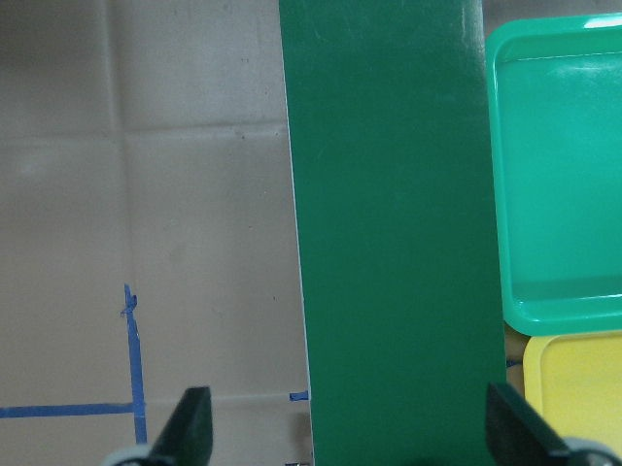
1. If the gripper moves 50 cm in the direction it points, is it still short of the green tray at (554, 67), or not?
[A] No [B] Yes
[A] No
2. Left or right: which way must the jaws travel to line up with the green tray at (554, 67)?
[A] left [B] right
[B] right
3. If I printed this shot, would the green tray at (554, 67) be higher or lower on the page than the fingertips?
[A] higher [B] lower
[A] higher
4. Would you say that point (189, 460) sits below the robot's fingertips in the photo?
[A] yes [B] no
[A] yes
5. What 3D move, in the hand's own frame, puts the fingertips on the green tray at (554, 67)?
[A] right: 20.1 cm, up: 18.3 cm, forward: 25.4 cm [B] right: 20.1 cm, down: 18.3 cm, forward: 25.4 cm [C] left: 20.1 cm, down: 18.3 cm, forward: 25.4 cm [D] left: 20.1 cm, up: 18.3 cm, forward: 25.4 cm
[A] right: 20.1 cm, up: 18.3 cm, forward: 25.4 cm
